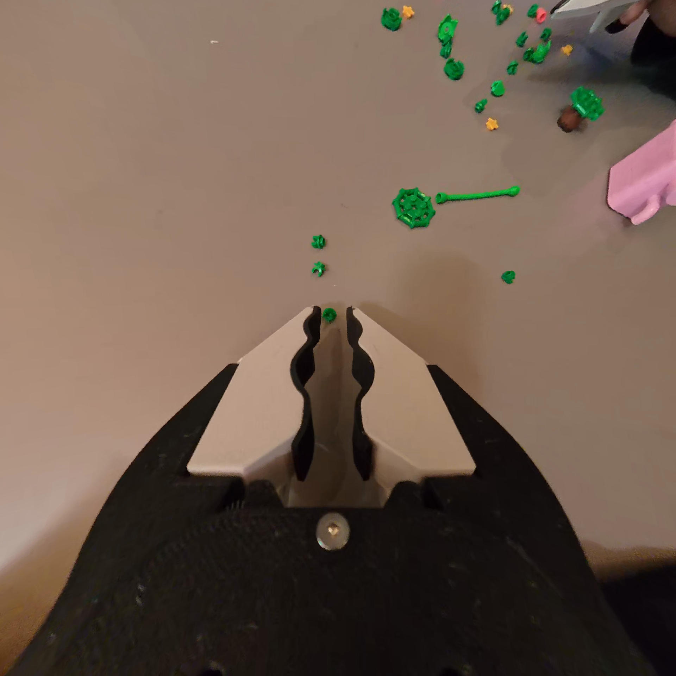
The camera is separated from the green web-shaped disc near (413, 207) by 7.5 inches.
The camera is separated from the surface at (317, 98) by 7.7 inches.
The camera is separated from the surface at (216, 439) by 2.8 inches.
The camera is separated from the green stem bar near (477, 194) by 8.0 inches.
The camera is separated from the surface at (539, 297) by 7.9 inches.
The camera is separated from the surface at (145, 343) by 5.5 inches.
